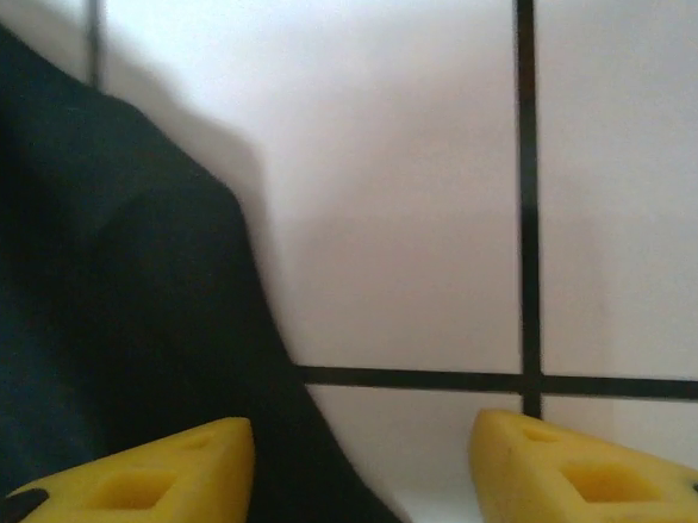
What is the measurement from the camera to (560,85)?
0.088 meters

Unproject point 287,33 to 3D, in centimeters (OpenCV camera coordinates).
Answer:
(-1.3, -4.9, 10.3)

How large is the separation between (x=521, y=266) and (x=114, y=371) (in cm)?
8.9

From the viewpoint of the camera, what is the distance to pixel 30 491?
2.51 inches

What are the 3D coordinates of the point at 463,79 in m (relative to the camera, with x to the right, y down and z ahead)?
(0.023, -0.036, 0.093)

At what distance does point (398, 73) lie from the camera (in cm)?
9.6

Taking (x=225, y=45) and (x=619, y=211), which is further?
(x=225, y=45)

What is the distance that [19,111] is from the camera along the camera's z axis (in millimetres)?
110

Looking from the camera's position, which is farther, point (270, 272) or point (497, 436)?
point (270, 272)

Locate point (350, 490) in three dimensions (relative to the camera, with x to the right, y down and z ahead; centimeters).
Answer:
(0.0, 4.8, 9.8)

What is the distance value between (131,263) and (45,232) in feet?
0.075

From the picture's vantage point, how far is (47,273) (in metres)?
0.106

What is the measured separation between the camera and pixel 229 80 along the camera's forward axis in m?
0.106

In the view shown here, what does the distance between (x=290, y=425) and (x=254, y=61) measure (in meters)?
0.080

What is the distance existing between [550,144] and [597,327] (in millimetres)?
35

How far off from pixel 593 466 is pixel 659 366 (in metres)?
0.028

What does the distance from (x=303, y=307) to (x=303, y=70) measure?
51 mm

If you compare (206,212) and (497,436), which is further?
(206,212)

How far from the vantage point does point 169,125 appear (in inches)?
4.32

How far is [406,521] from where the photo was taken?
0.095m

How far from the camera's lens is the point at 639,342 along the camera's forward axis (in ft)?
0.278
